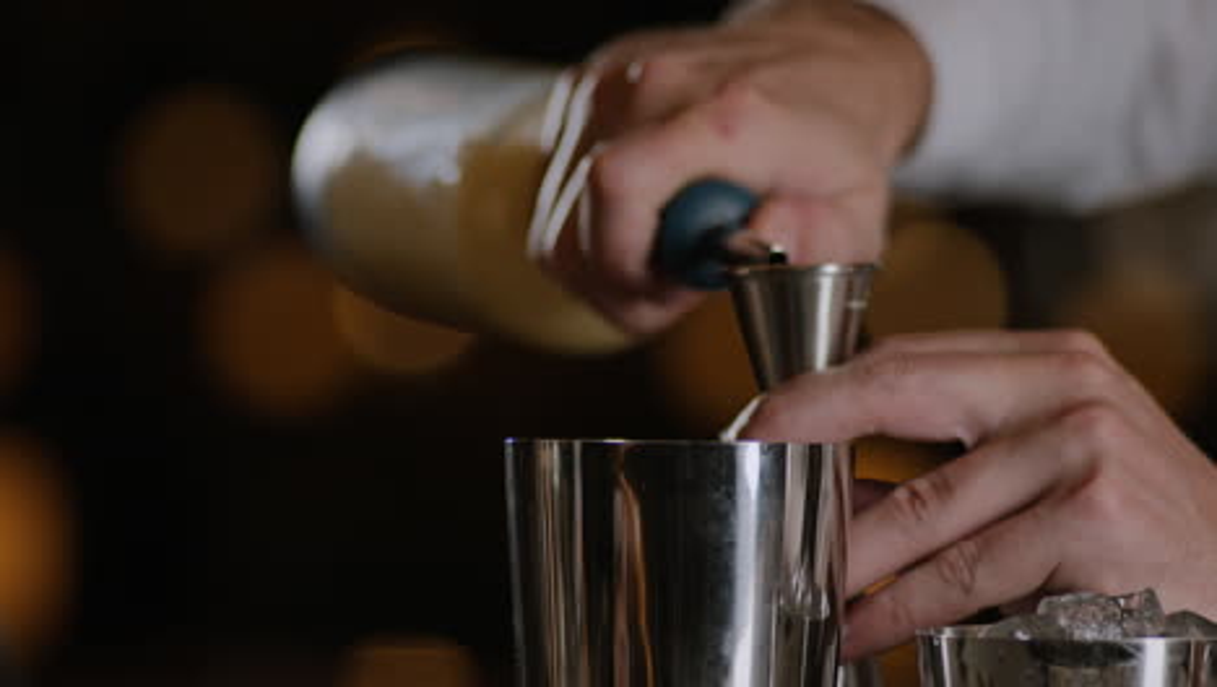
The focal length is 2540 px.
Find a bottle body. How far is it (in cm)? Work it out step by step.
Pixel: (440, 196)
Opposite edges: (349, 79), (565, 352)
Size in the image = sqrt((565 - 349)**2 + (352 - 79)**2) = 348 px
Actual size ~ 9.3 cm
Distance = focal length * actual size / size in the image = 2540 * 9.3 / 348 = 67.9 cm
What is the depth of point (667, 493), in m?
0.402
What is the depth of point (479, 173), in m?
0.658
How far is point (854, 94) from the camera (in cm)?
64.8
